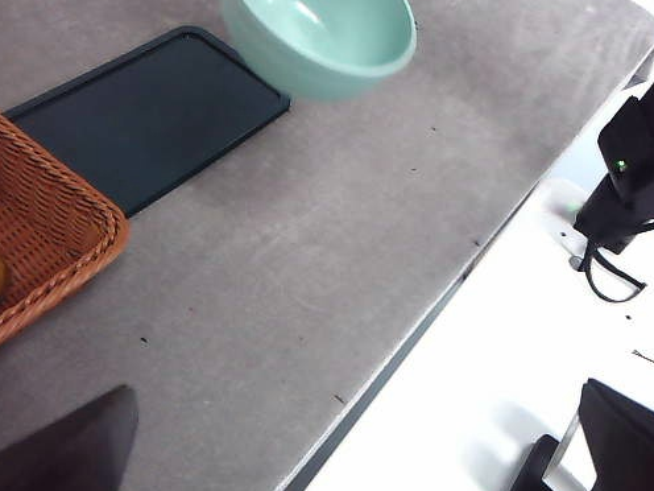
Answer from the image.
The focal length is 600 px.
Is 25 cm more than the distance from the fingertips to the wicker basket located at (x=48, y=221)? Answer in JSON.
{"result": false}
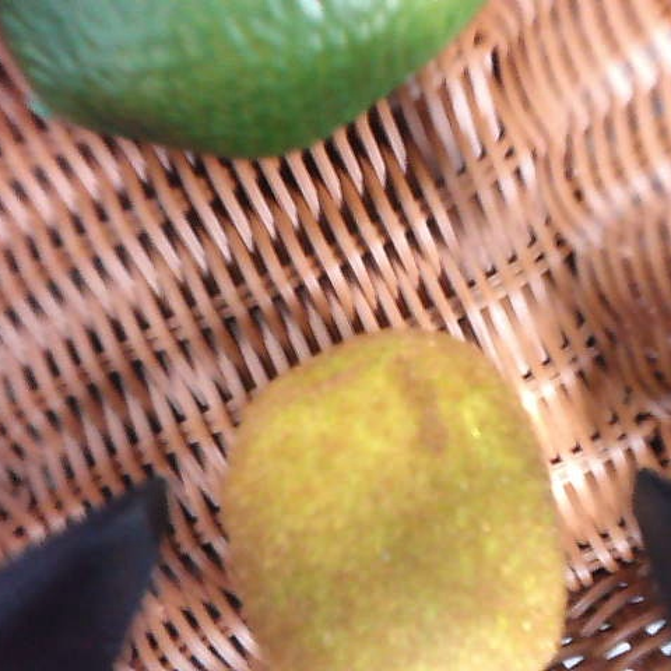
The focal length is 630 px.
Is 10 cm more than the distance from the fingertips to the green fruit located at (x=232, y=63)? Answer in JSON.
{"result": true}
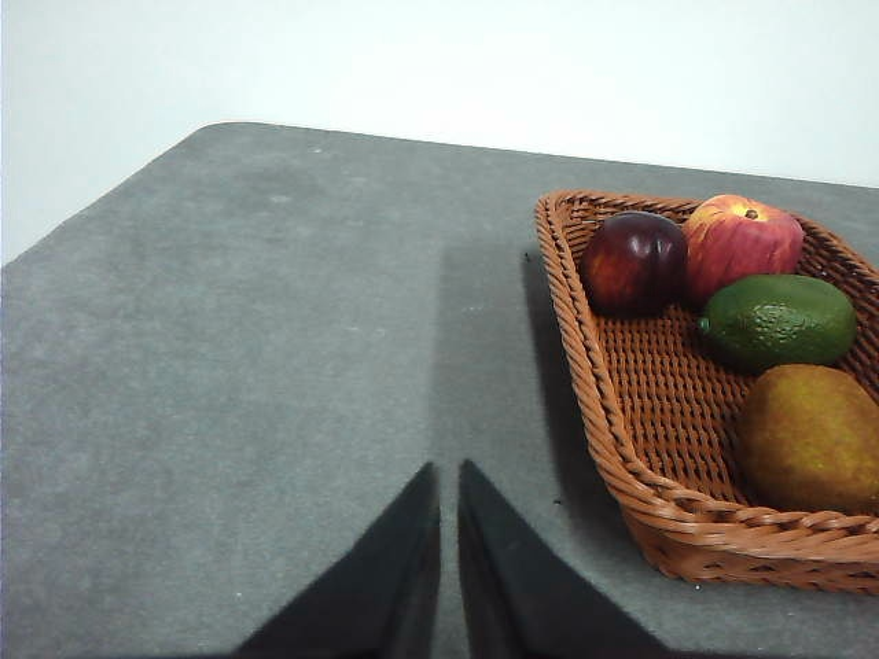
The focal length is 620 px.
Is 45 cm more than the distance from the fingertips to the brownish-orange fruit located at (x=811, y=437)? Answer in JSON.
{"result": true}
